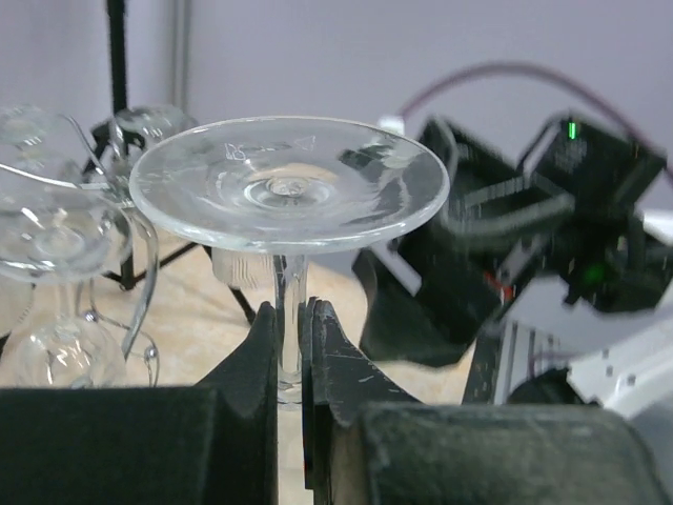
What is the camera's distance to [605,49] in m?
0.615

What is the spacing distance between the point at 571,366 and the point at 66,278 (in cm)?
48.8

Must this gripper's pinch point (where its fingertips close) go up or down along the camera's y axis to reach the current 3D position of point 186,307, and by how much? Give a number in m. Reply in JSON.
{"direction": "down", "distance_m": 0.065}

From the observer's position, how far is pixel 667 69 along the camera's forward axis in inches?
23.67

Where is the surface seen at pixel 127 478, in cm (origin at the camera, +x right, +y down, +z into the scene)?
(-1.5, 1.6, 3.2)

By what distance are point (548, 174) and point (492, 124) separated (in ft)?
1.406

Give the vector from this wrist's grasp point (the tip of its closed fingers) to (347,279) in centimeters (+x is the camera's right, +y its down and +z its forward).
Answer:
(3.0, 3.0, 68.7)

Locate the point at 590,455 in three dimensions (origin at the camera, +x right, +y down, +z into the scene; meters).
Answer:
(0.018, 0.014, 0.033)

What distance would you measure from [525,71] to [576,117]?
1.360 feet

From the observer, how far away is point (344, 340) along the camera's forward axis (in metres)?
0.109

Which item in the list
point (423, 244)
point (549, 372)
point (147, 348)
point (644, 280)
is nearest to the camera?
point (423, 244)

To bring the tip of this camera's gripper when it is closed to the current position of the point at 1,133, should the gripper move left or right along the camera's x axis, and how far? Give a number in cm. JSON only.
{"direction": "left", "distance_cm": 23.5}

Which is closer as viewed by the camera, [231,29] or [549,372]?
[549,372]

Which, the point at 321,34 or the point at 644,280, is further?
the point at 321,34

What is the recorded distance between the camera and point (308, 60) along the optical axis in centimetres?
76.8

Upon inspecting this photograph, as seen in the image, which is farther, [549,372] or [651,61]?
[651,61]

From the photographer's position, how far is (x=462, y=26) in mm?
663

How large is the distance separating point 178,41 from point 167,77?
7.0 cm

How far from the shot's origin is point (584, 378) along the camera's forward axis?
1.576 feet

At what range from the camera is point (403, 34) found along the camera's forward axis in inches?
27.40

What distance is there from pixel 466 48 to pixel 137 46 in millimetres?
546

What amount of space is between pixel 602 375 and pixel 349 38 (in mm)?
584

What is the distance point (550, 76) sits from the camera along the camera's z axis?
651 mm

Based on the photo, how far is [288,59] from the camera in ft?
2.556

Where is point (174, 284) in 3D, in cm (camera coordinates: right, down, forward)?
(-26.5, 5.2, 71.9)

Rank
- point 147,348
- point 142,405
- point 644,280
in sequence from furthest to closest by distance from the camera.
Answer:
point 147,348 > point 644,280 > point 142,405

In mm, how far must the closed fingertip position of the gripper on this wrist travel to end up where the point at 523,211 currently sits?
142
